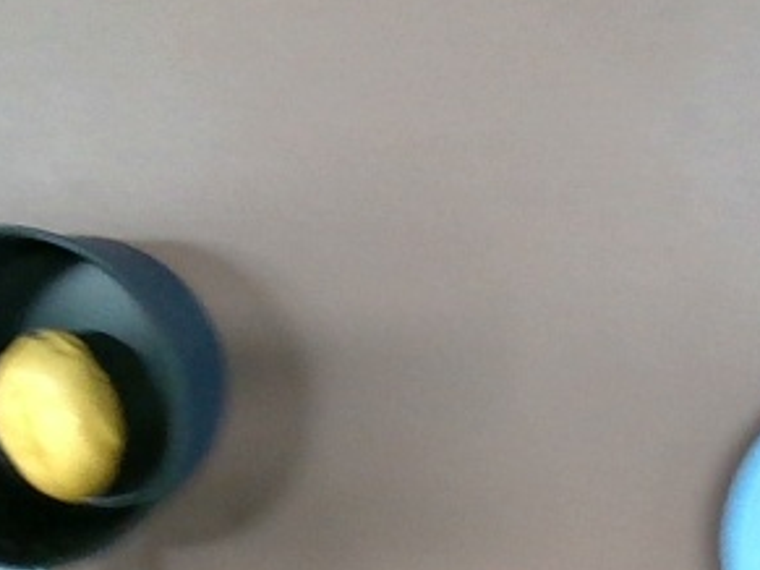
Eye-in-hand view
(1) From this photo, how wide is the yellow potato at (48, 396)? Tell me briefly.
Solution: The real-world width of the yellow potato at (48, 396) is close to 0.063 m.
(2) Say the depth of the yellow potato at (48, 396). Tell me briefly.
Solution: The depth of the yellow potato at (48, 396) is 0.523 m.
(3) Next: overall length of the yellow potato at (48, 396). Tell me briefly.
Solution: Tip to tip, the yellow potato at (48, 396) measures about 0.090 m.
